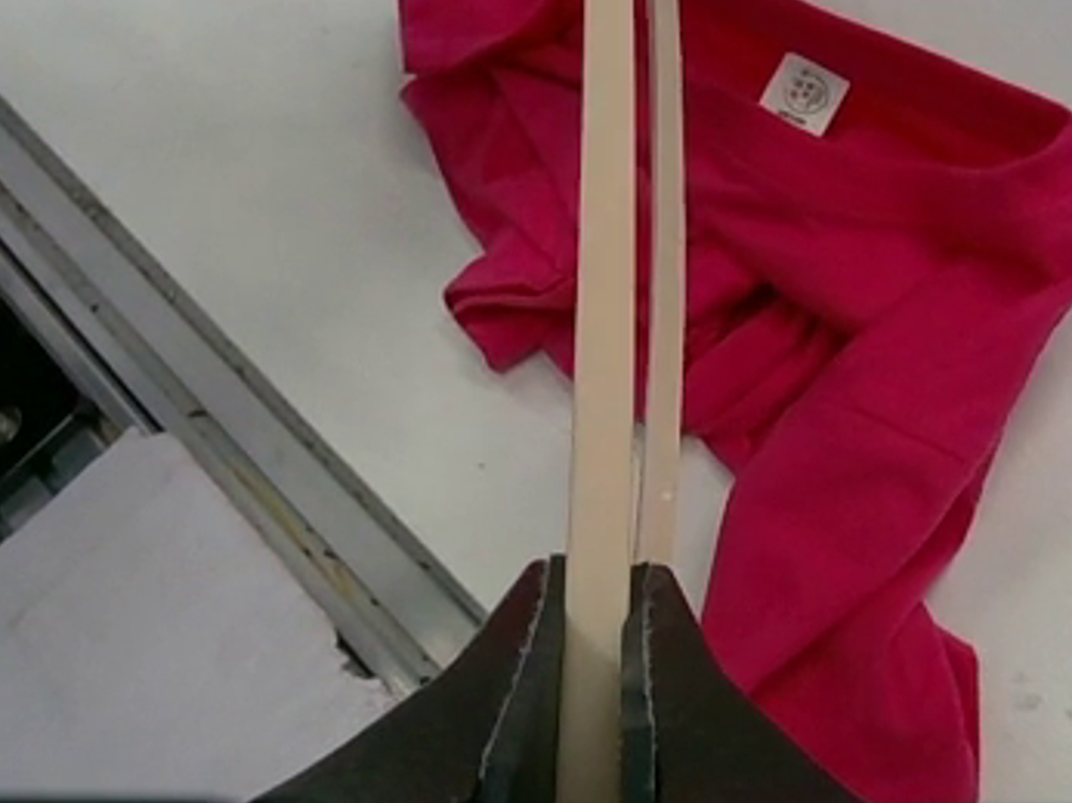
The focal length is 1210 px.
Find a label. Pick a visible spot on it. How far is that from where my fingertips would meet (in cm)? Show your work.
Where the fingertips would meet: pixel (604, 579), depth ≈ 14.9 cm
Label: pixel (807, 88), depth ≈ 41.9 cm
Ahead = object depth − fingertip depth = 41.9 − 14.9 = 27.0 cm
Right of the fingertips ≈ 5.9 cm
Down from the fingertips ≈ -14.0 cm
Distance = √(ahead² + right² + down²) = √(27.0² + 5.9² + (-14.0)²) = 31.0 cm
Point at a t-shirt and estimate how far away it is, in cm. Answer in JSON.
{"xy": [872, 273], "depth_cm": 41.2}
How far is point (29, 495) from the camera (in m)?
0.521
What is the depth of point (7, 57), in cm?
66.7
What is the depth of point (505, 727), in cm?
8.9
